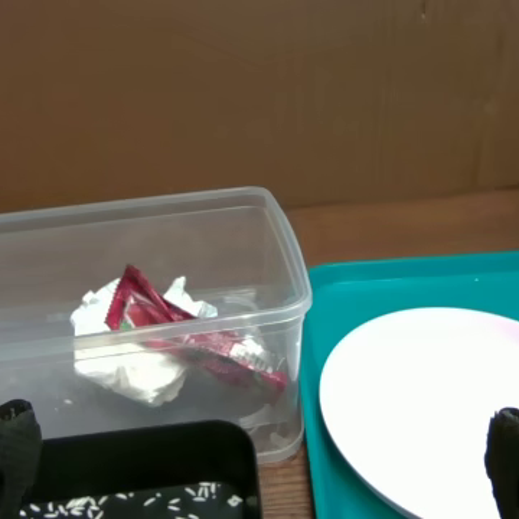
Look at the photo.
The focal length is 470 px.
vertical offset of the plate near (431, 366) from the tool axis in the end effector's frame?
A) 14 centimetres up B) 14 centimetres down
B) 14 centimetres down
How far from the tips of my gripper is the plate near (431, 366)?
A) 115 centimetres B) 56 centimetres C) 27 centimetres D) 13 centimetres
C) 27 centimetres
